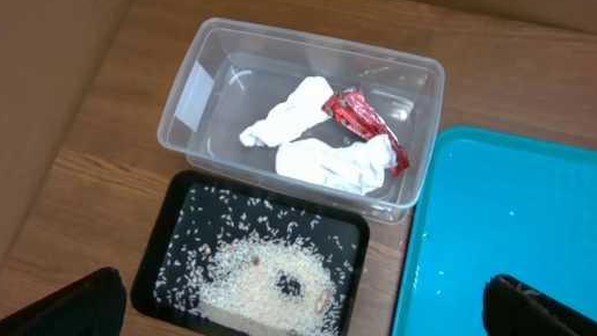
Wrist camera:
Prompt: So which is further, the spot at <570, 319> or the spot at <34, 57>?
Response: The spot at <34, 57> is further away.

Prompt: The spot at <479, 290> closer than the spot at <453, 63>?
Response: yes

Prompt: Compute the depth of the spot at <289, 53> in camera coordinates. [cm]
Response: Somewhere near 51.9 cm.

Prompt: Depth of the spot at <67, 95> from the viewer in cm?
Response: 57.3 cm or so.

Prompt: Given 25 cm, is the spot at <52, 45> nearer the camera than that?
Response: no

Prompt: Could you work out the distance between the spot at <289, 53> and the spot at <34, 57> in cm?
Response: About 34.4 cm.

